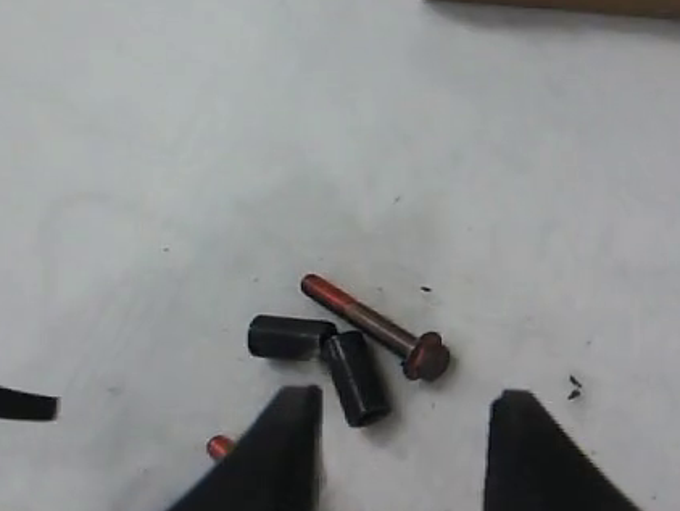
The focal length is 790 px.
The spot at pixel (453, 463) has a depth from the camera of 11.5 inches.
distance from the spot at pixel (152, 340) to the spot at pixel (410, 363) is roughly 5.2 inches
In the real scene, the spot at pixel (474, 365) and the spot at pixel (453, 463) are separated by 1.4 inches, point to point.
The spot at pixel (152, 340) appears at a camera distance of 14.4 inches.
